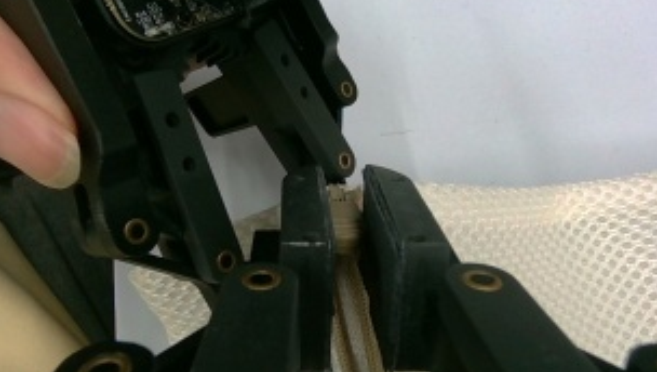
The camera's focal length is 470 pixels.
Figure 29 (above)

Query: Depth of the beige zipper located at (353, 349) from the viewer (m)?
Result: 0.10
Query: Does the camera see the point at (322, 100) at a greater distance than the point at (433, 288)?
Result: Yes.
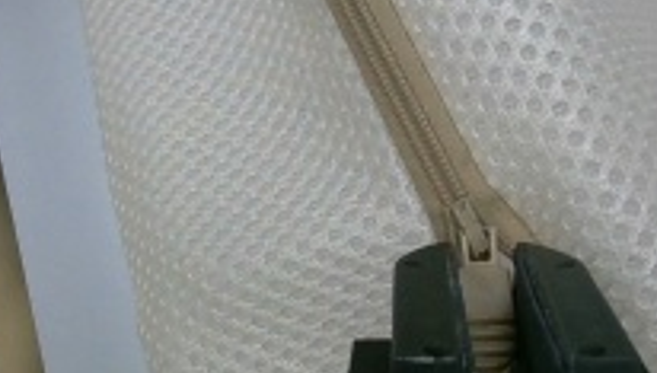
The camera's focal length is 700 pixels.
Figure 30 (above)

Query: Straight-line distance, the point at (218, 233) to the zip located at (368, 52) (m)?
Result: 0.05
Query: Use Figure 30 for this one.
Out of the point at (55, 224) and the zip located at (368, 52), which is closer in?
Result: zip located at (368, 52)
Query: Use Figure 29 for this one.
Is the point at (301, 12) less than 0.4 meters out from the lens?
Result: Yes.
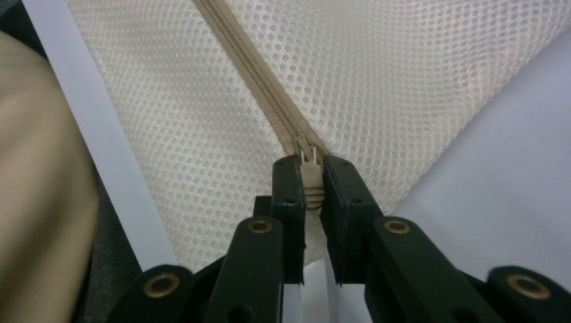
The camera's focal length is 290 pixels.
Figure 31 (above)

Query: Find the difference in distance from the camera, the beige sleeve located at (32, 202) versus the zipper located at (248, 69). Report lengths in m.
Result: 0.06
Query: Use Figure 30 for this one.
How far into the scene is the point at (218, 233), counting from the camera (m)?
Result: 0.14
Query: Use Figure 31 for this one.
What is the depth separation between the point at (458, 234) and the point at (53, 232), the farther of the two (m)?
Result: 0.06
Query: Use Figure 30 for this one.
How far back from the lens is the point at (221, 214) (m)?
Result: 0.14
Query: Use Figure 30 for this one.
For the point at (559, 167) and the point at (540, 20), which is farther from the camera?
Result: point at (540, 20)
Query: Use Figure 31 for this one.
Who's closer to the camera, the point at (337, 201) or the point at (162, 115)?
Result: point at (337, 201)
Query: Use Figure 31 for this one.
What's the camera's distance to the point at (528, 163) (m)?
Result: 0.13
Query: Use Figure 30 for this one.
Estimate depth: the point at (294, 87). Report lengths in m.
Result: 0.14
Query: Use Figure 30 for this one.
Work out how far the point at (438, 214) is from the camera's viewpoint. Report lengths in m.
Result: 0.11
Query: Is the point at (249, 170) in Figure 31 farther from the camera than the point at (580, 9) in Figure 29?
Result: No.
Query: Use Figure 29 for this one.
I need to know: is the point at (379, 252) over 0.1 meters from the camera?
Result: No.
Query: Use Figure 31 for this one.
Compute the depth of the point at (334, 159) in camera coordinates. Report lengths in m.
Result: 0.10
